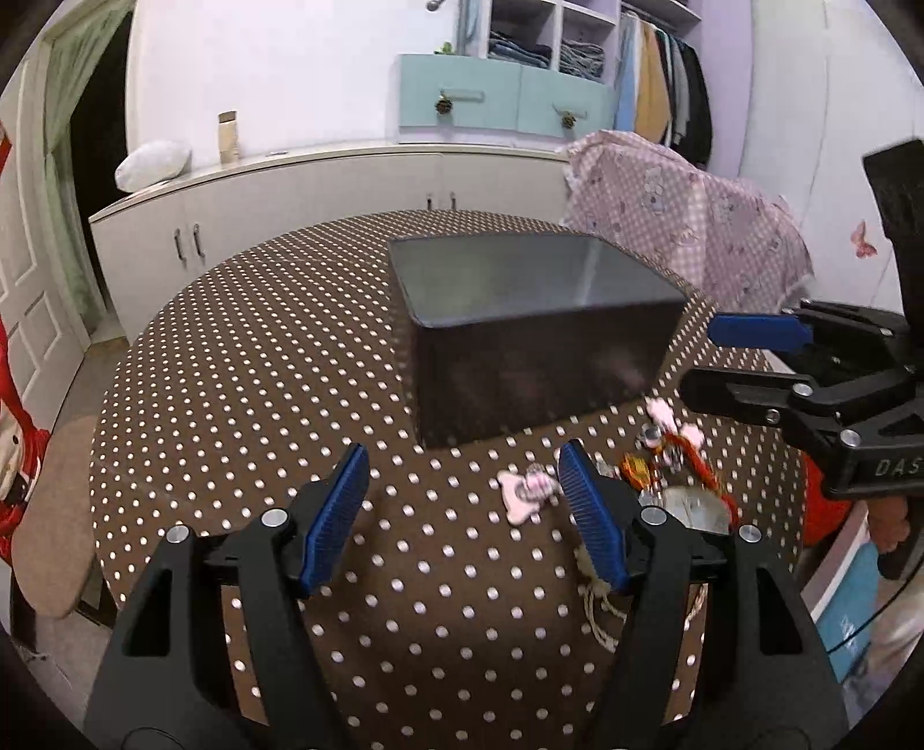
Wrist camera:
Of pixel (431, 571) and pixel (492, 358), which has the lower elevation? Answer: pixel (431, 571)
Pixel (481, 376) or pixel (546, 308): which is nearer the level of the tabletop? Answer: pixel (481, 376)
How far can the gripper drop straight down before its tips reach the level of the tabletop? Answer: 2.4 centimeters
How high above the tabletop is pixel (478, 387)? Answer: 3.5 centimeters
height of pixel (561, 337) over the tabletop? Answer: 5.5 centimeters
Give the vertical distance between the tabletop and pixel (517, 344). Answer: 5.4 centimeters
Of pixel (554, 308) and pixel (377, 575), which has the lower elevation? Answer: pixel (377, 575)
